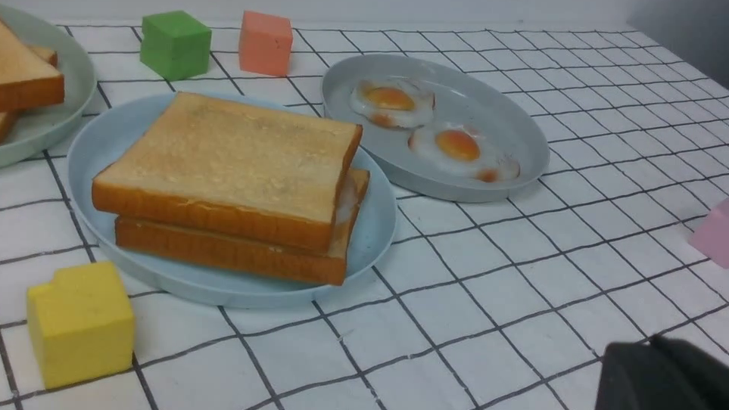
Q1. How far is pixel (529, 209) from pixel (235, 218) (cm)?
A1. 25 centimeters.

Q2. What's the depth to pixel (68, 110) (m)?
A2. 0.43 meters.

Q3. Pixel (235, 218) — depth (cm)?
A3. 34 centimeters.

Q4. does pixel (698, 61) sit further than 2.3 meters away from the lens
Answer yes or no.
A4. No.

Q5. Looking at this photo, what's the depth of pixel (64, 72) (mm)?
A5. 462 millimeters.

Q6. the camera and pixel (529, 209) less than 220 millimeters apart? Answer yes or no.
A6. No.

